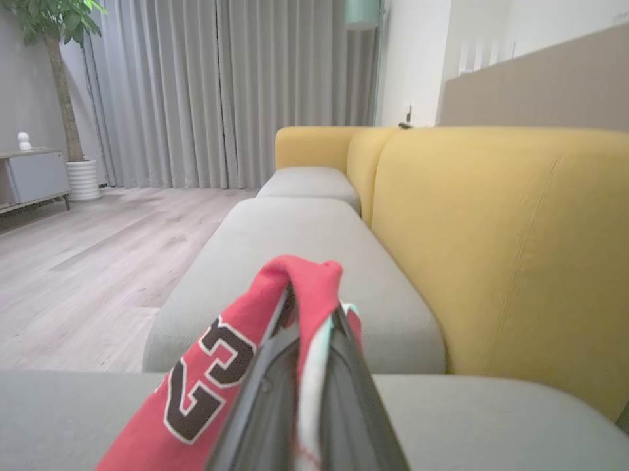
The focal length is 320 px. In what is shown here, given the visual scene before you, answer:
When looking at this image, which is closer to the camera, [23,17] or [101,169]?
[23,17]

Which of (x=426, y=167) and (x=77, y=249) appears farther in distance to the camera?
(x=77, y=249)

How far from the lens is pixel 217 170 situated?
11.860 feet

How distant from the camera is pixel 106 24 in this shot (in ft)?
10.41

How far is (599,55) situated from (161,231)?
2223 millimetres

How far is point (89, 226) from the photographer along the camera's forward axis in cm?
223.4

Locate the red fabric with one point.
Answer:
[201, 386]

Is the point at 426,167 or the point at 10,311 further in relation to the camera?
the point at 10,311

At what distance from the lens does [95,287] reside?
1.39 m

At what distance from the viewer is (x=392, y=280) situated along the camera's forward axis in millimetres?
739

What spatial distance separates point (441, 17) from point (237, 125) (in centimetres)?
235.2

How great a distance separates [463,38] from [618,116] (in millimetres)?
1103

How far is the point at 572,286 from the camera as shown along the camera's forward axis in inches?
18.15

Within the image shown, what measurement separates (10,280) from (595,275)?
2.06m

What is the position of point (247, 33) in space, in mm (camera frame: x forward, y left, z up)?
(3235, 651, 1957)

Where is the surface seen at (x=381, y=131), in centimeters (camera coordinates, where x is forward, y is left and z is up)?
(168.8, -33.8, 52.6)

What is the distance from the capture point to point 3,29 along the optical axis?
2.37 metres

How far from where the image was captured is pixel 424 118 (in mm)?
1824
